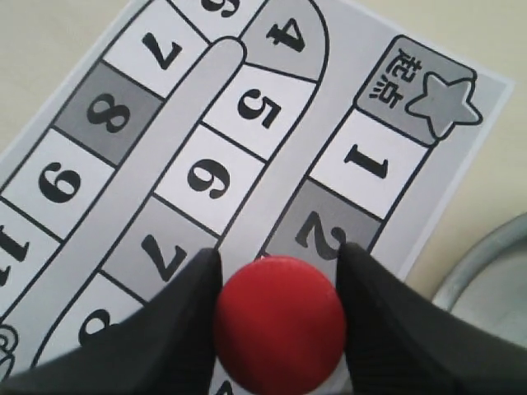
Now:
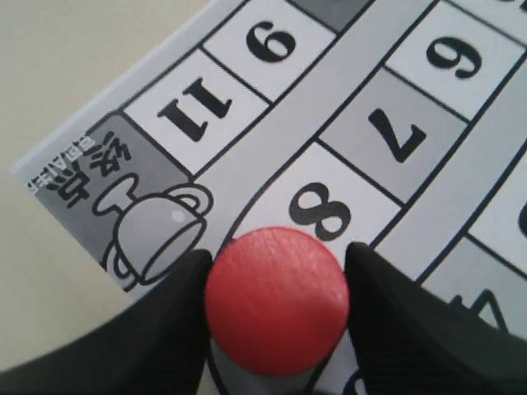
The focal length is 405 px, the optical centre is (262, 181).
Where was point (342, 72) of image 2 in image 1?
[120, 204]
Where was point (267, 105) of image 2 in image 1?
[58, 244]
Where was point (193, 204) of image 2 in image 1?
[2, 342]
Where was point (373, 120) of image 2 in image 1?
[145, 246]
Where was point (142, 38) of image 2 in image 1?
out of view
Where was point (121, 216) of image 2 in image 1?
out of view
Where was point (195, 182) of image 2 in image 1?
[3, 322]
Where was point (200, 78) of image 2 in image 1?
[2, 226]
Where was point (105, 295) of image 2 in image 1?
out of view
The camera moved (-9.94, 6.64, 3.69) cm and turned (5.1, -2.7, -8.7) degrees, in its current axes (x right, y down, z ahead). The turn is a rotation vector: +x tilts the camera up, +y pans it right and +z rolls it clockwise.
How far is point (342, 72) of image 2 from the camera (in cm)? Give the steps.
Same point in image 1: (120, 204)
Lens distortion: small
With the camera's turn undone = (120, 204) rotated by (-5.1, 2.7, 8.7) degrees = (136, 219)
Shift in x = 136 - 342 = -206 px
Pixels from centre = 136 - 262 = -126 px
Depth = (focal length * move right - pixels from centre * move ahead) / shift = (405 * (-9.94) - (-126) * 3.69) / (-206) = (-4025.7 - (-464.94)) / (-206) = -3560.76 / (-206) = 17.3 cm
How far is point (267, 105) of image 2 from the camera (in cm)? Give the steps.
Same point in image 1: (58, 244)
Lens distortion: small
With the camera's turn undone = (58, 244) rotated by (-5.1, 2.7, 8.7) degrees = (69, 249)
Shift in x = 69 - 267 = -198 px
Pixels from centre = 69 - 262 = -193 px
Depth = (focal length * move right - pixels from centre * move ahead) / shift = (405 * (-9.94) - (-193) * 3.69) / (-198) = (-4025.7 - (-712.17)) / (-198) = -3313.53 / (-198) = 16.7 cm
